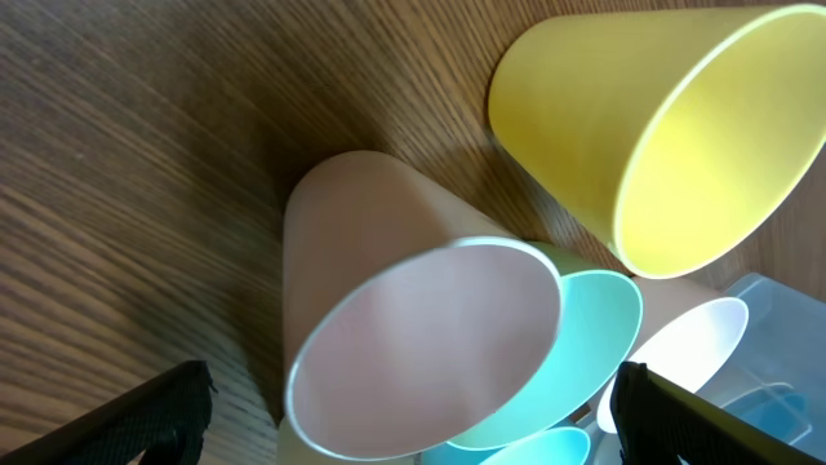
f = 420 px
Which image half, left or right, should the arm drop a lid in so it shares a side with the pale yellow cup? Right.
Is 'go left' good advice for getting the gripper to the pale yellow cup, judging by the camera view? No.
